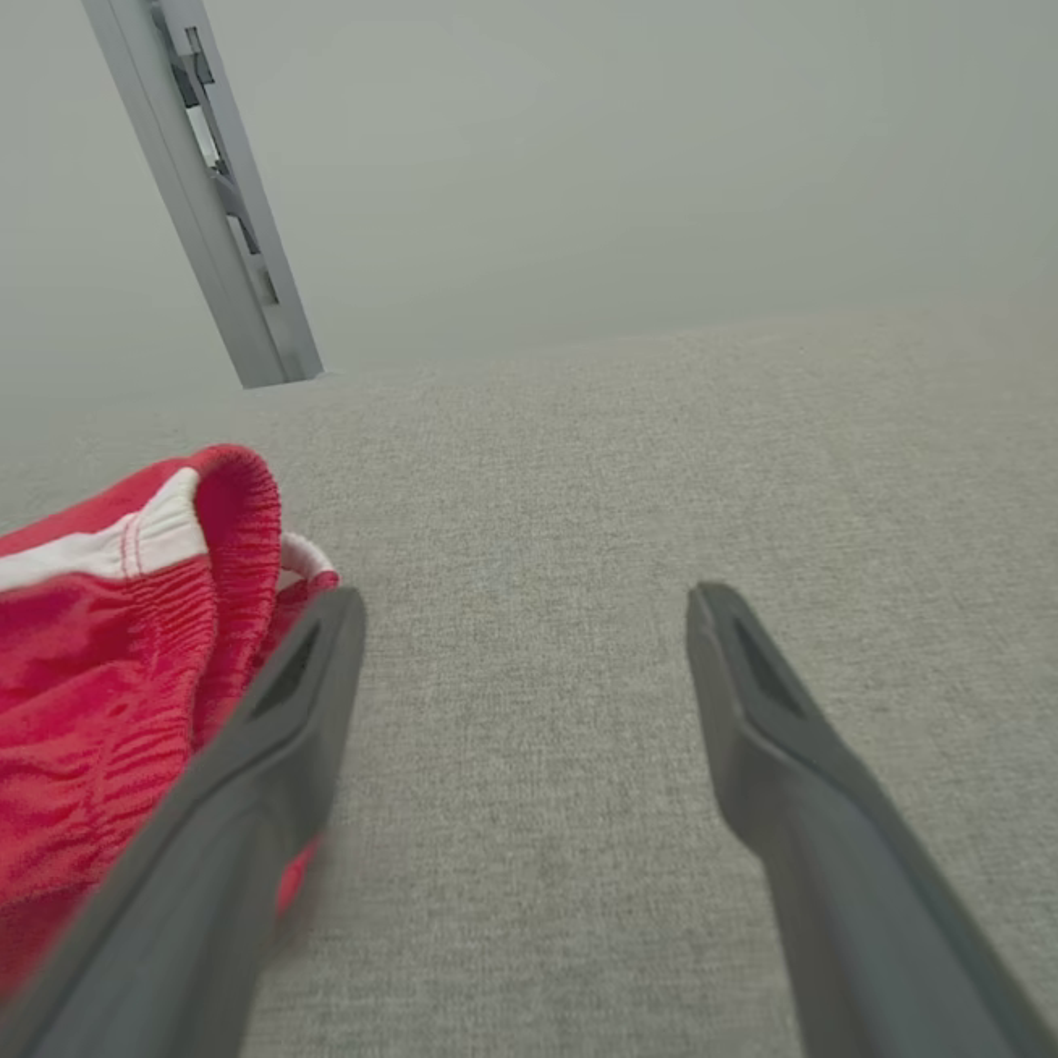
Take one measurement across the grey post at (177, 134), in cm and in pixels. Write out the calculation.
Physical size ~ 7.4 cm
Edge pixels: (143, 148), (237, 112)
Apparent size = sqrt((237 - 143)**2 + (148 - 112)**2) = 101 px
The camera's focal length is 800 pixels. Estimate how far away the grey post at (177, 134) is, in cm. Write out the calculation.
Depth = focal length * physical size / apparent size = 800 * 7.4 / 101 = 58.6 cm
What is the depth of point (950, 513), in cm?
21.9
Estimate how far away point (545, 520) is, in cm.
24.1
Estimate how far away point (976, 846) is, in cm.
14.5
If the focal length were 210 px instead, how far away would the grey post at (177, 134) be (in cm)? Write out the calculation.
Depth = focal length * physical size / apparent size = 210 * 7.4 / 101 = 15.4 cm
